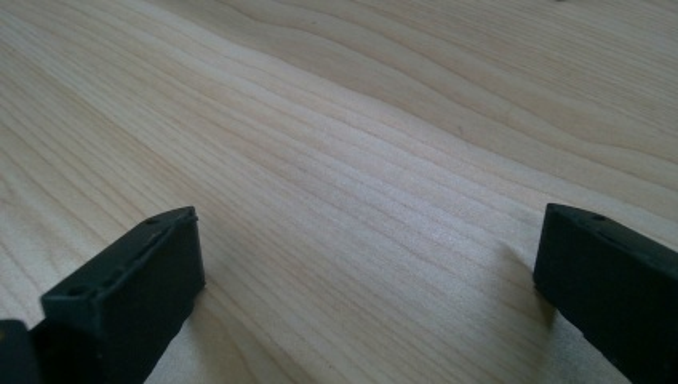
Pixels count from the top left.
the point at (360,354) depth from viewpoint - 9 cm
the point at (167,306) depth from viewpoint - 7 cm
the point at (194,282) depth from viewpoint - 8 cm
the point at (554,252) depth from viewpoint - 8 cm
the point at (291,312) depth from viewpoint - 9 cm
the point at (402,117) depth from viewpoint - 12 cm
